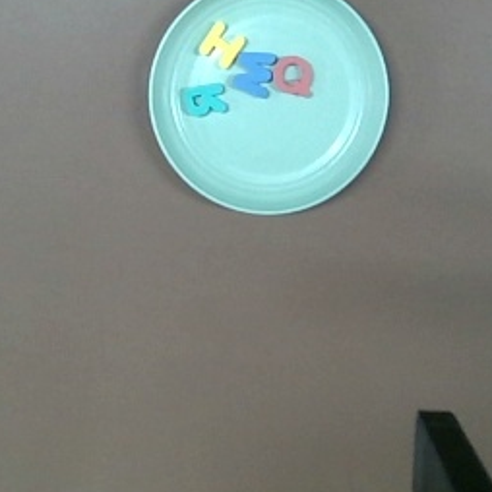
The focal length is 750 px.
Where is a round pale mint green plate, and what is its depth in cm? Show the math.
Position in the image: (272, 155)
Opposite edges: (150, 94), (388, 94)
Size in the image = 388 - 150 = 238 px
Physical size ≈ 19.9 cm
Depth = focal length * physical size / size in the image = 750 * 19.9 / 238 = 62.7 cm
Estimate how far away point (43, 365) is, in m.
0.689
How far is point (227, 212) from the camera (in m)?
0.667
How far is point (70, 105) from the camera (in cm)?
65.6
